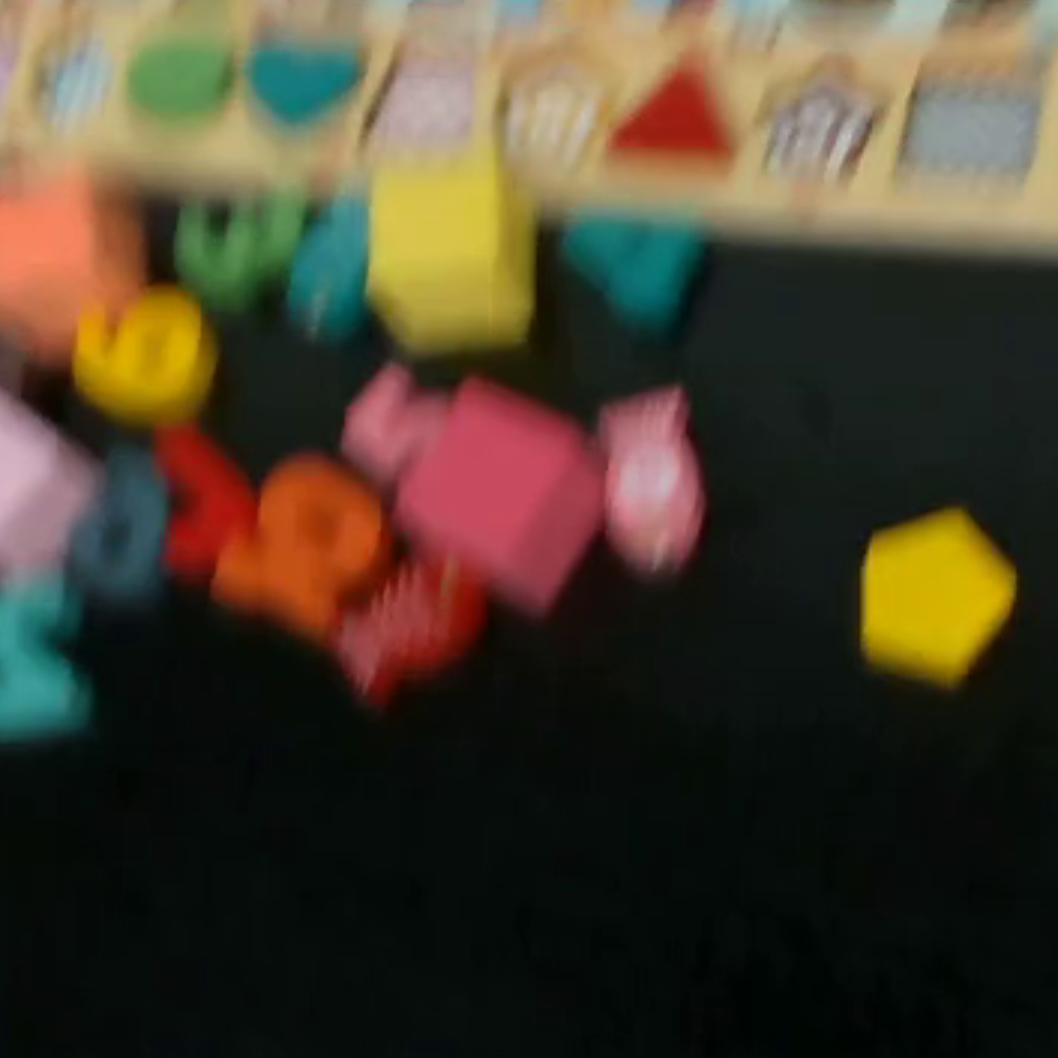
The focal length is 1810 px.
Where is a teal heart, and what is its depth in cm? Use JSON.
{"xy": [301, 82], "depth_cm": 50.9}
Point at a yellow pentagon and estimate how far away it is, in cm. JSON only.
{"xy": [939, 585], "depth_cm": 41.7}
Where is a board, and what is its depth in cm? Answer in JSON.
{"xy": [840, 52], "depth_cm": 46.6}
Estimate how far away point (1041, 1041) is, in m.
0.384
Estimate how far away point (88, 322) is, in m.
0.493
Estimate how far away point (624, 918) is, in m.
0.413
